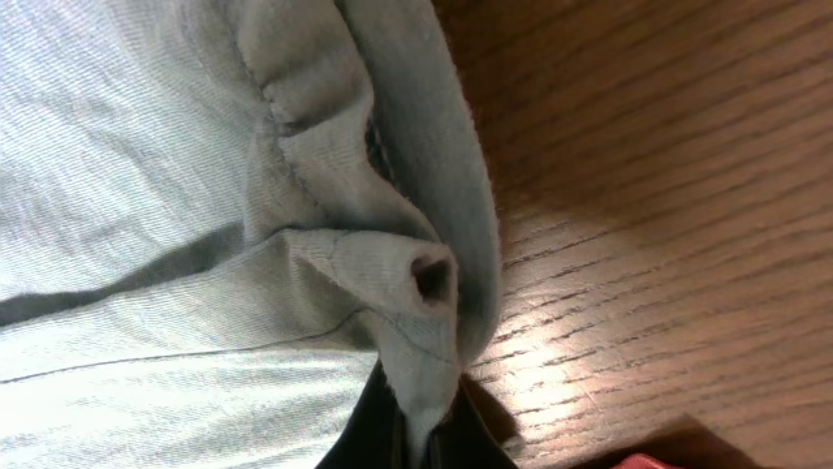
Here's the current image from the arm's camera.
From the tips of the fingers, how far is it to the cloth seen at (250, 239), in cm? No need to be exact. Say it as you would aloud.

Five centimetres

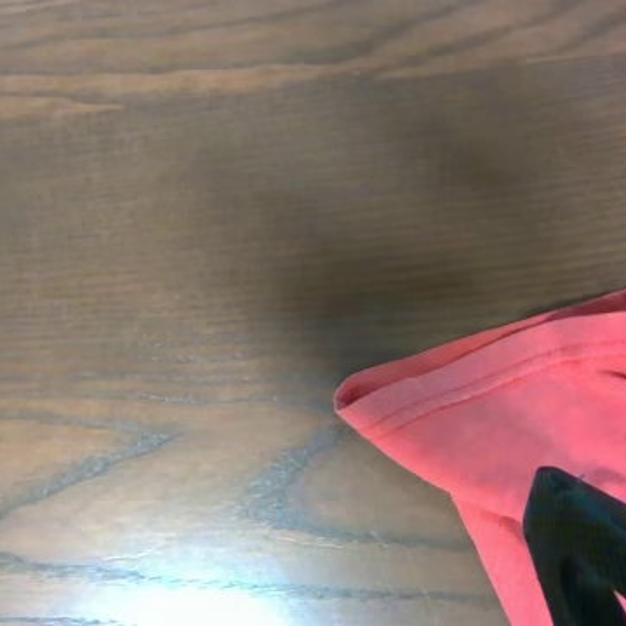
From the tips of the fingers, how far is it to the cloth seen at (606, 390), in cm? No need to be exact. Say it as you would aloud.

Twenty-one centimetres

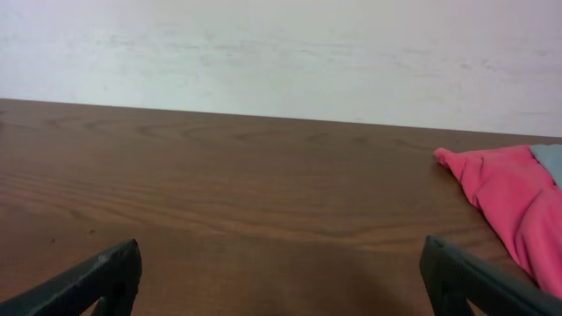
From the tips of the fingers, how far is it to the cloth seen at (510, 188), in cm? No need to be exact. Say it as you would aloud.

Forty-two centimetres

